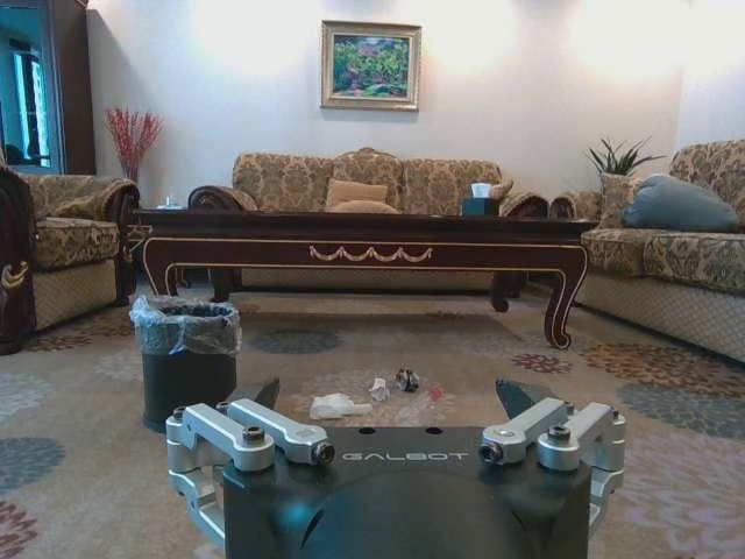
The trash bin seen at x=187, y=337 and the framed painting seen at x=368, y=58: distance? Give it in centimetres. 327.8 centimetres
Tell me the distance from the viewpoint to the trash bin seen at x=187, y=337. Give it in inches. 39.7 inches
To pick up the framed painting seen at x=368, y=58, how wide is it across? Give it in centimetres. 78.5 centimetres
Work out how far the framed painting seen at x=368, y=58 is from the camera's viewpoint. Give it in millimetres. 3637 millimetres
